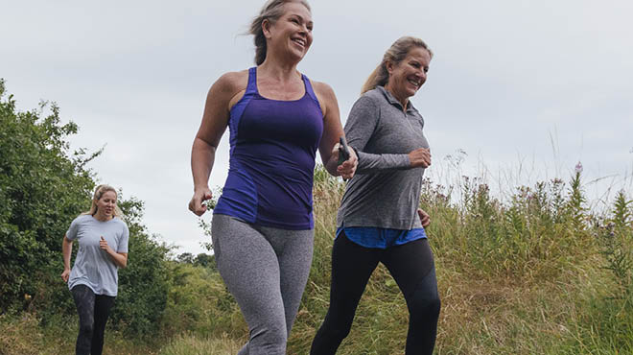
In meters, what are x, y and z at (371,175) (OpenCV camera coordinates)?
(0.32, -0.01, 3.70)

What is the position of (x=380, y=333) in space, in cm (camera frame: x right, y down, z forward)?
(59, 143, 587)

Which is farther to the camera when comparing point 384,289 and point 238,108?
point 384,289

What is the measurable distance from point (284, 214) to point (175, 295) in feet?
42.6

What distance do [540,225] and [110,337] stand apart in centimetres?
811

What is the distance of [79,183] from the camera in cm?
1345

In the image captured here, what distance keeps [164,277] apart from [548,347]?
11.0m

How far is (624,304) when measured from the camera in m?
4.45

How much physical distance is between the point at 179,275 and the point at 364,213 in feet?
42.7

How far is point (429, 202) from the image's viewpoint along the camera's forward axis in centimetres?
843

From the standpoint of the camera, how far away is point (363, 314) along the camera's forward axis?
256 inches

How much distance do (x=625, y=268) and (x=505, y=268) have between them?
153 cm

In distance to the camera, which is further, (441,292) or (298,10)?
(441,292)

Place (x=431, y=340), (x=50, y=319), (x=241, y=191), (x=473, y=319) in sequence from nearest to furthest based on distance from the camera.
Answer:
1. (x=241, y=191)
2. (x=431, y=340)
3. (x=473, y=319)
4. (x=50, y=319)

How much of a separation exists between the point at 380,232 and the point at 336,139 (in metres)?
0.70

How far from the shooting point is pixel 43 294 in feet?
36.0

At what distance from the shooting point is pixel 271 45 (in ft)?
9.70

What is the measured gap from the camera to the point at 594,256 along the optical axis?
6.11 metres

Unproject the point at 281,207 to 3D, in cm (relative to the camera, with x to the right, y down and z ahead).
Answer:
(-15, 13, 273)

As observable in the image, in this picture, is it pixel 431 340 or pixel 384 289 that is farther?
pixel 384 289

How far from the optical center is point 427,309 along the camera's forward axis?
11.2ft

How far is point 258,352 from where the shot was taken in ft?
8.32

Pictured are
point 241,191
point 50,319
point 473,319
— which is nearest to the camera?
point 241,191
